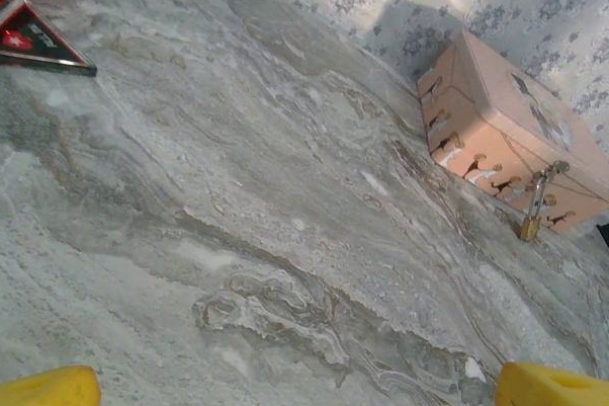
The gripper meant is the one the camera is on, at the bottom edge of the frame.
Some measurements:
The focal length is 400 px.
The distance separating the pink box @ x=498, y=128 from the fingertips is 41.2 centimetres.
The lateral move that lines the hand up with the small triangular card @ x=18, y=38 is 17.3 centimetres left.
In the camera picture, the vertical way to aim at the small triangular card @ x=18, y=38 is up.
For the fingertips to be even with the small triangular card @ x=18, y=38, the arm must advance 20.4 centimetres.
